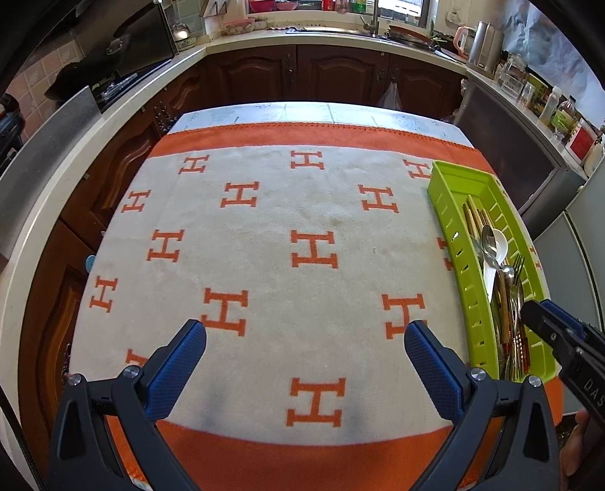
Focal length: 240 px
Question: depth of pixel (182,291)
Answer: ~21.8cm

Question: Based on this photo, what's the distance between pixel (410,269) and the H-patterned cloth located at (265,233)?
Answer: ~16.2cm

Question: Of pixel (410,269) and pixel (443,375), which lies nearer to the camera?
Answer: pixel (443,375)

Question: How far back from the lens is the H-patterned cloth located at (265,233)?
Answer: ~25.5cm

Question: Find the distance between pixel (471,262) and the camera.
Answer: ~19.4cm

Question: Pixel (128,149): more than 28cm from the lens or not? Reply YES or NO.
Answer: YES

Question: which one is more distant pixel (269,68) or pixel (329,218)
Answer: pixel (269,68)

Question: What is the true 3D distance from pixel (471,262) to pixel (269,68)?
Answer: ~93.3cm

